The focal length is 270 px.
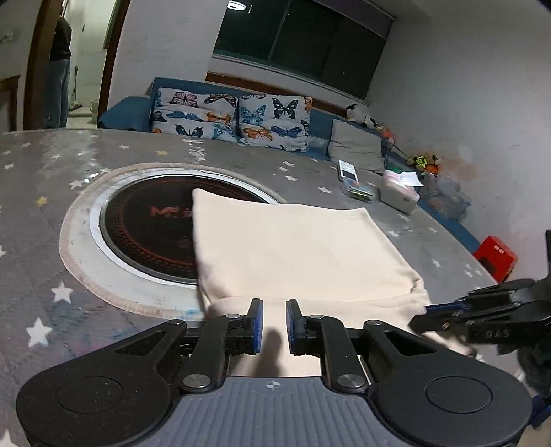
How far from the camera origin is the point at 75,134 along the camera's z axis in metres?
0.45

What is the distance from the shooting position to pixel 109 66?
147.8 centimetres

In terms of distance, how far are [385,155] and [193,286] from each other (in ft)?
8.74

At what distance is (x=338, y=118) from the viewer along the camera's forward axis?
2.26 meters

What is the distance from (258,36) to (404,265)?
287.0cm

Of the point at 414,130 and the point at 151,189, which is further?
the point at 414,130

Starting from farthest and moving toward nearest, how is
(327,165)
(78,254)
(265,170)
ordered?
(327,165)
(265,170)
(78,254)

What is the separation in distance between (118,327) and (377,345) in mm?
173

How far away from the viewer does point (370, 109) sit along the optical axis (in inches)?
119.40

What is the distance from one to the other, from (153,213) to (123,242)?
66mm

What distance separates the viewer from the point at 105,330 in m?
0.15

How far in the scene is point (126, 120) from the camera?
1.13m

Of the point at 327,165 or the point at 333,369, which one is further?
the point at 327,165

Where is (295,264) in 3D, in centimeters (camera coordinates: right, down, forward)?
(2.1, 4.3, 27.5)

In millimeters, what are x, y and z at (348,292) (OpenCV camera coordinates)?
(74, 70, 257)

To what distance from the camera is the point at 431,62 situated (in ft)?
6.87

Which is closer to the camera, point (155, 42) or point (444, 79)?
point (155, 42)

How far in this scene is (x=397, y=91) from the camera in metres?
2.59

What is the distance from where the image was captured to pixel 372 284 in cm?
27.9

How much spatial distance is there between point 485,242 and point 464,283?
157.5cm

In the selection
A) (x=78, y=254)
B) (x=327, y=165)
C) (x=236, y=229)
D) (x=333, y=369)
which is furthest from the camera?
(x=327, y=165)

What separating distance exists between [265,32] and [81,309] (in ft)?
9.86

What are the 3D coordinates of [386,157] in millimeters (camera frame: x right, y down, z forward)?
(1116, -676, 2455)
